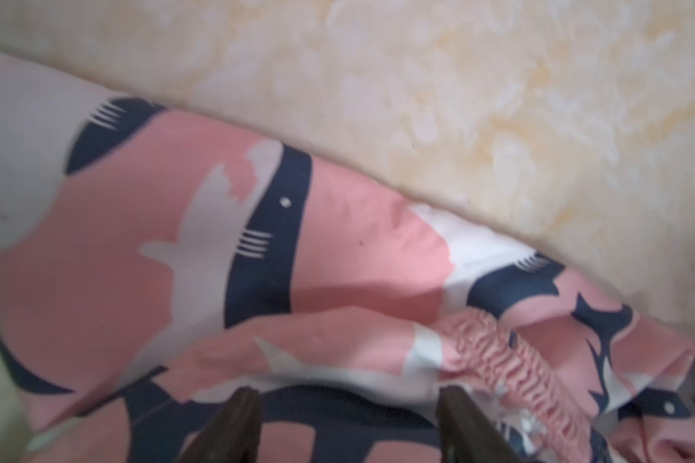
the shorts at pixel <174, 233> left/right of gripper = left
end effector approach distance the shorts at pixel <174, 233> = 0.044 meters
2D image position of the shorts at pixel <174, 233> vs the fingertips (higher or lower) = higher
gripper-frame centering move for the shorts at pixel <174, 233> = left 0.062 meters and up 0.028 meters
